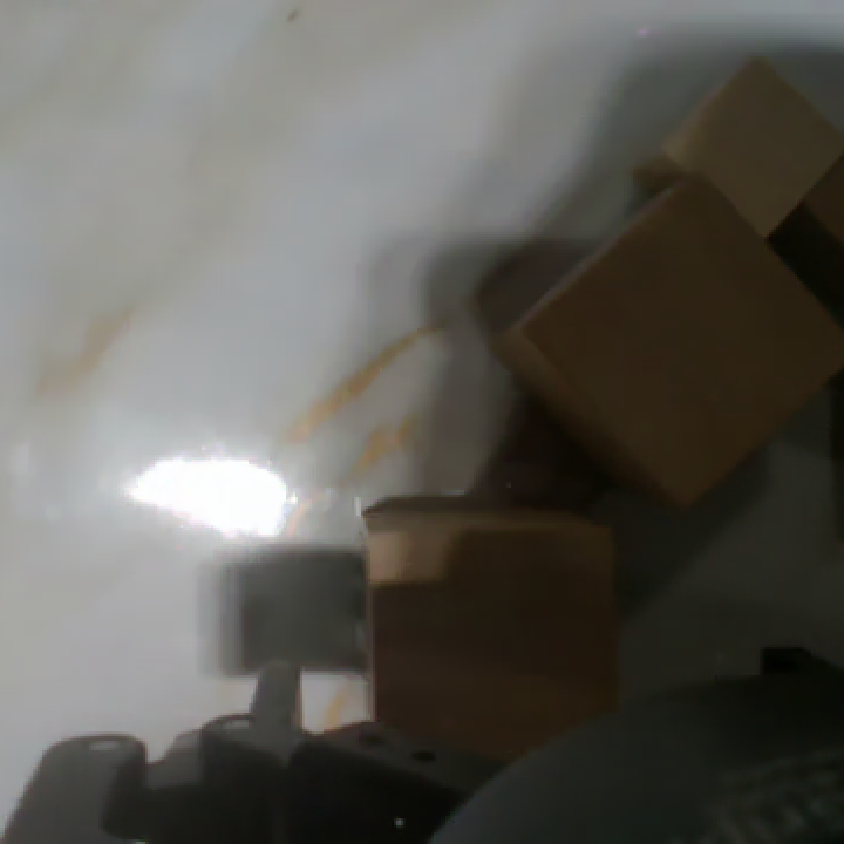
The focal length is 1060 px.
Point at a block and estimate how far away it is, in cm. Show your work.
Pixel: (681, 343)
Endpoints: (594, 257), (761, 443)
Apparent span = sqrt((761 - 594)^2 + (443 - 257)^2) = 250 px
Physical span: about 5.1 cm
Distance from the camera = focal length * physical span / apparent span = 1060 * 5.1 / 250 = 21.6 cm
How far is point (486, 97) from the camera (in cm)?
26.3
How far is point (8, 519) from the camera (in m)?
0.261
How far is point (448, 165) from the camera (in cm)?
26.3
